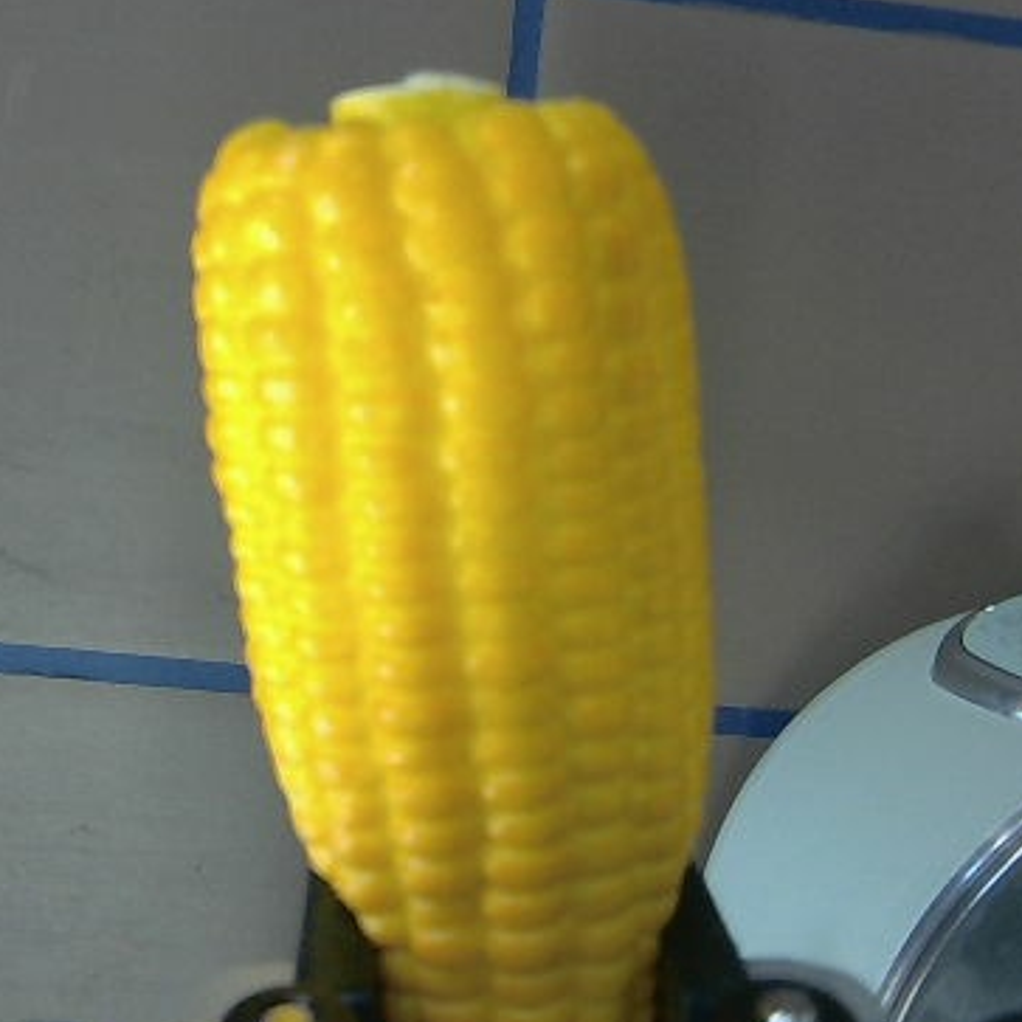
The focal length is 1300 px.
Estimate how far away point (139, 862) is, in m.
0.430
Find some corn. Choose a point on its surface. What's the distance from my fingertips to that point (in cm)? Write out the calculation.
Where the fingertips would meet: pixel (493, 905), depth ≈ 16.0 cm
Corn: pixel (446, 308), depth ≈ 11.3 cm
Ahead = object depth - fingertip depth = 11.3 - 16.0 = -4.7 cm
Right of the fingertips ≈ -0.8 cm
Down from the fingertips ≈ -6.9 cm
Total distance = sqrt(ahead^2 + right^2 + down^2) = sqrt((-4.7)^2 + (-0.8)^2 + (-6.9)^2) = 8.4 cm
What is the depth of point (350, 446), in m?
0.116
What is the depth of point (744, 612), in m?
0.437
